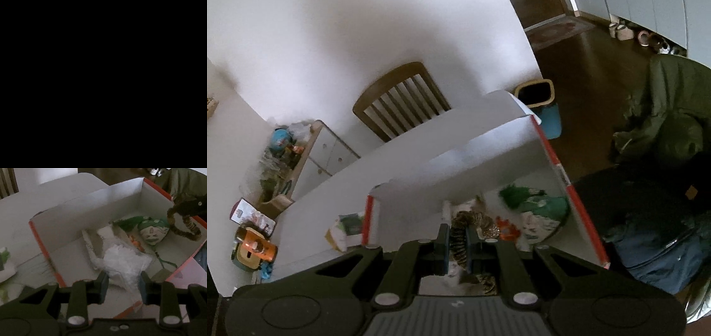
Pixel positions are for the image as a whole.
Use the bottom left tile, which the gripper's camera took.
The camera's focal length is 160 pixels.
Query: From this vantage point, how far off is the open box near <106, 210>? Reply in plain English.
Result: From the lens, the open box near <106, 210> is about 37.8 cm away.
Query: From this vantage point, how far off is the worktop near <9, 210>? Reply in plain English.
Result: From the lens, the worktop near <9, 210> is about 44.5 cm away.
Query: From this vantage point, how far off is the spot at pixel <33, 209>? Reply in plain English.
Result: From the lens, the spot at pixel <33, 209> is about 44.5 cm away.
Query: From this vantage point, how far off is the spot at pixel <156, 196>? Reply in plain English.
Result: From the lens, the spot at pixel <156, 196> is about 36.2 cm away.
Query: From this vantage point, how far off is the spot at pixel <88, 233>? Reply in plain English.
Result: From the lens, the spot at pixel <88, 233> is about 36.9 cm away.
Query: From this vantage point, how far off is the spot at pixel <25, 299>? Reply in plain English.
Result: From the lens, the spot at pixel <25, 299> is about 8.0 cm away.
